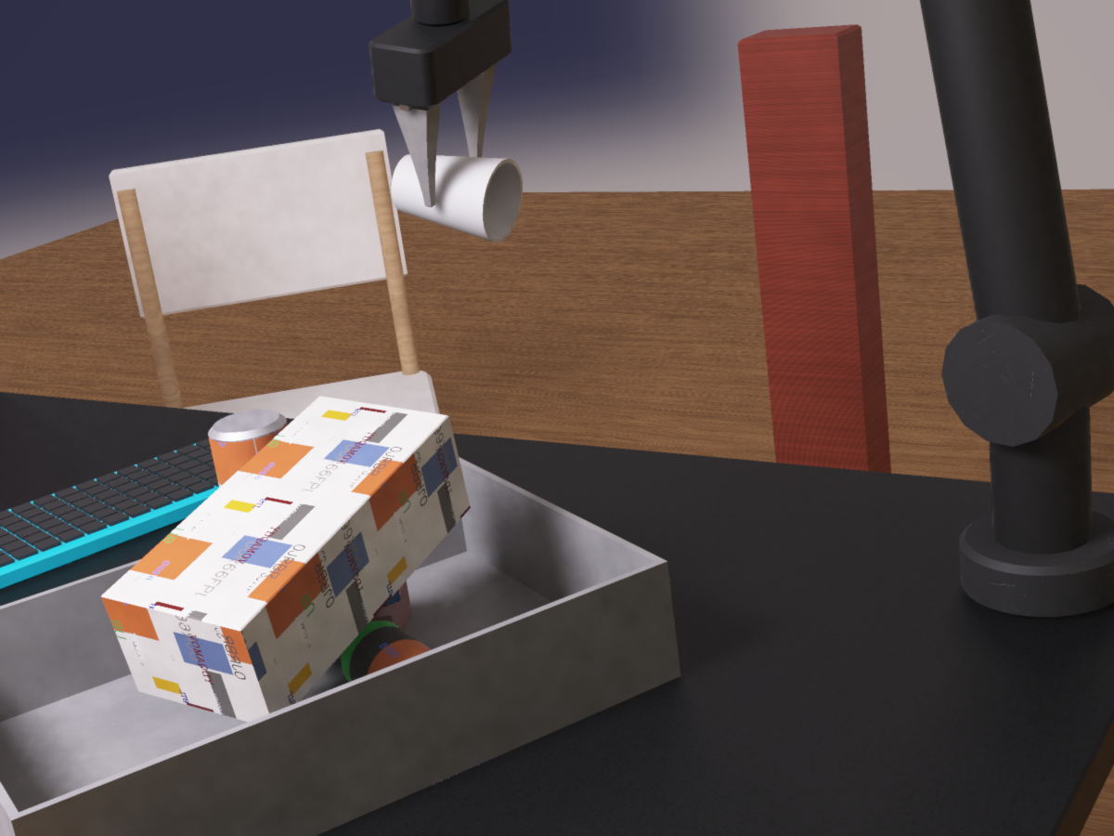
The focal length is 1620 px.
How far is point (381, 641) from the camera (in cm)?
95.1
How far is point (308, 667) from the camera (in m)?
0.878
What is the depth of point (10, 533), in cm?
129.2
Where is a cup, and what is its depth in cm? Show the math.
Position in the image: (464, 194)
Edge pixels: (392, 195), (521, 201)
Size in the image = √((521 - 392)² + (201 - 195)²) = 129 px
Physical size ≈ 10.5 cm
Depth = focal length × physical size / size in the image = 1620 × 10.5 / 129 = 131.9 cm
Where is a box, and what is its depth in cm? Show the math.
Position in the image: (289, 558)
Edge pixels: (149, 694), (450, 420)
Size in the image = √((450 - 149)² + (694 - 420)²) = 407 px
Physical size ≈ 23.2 cm
Depth = focal length × physical size / size in the image = 1620 × 23.2 / 407 = 92.3 cm
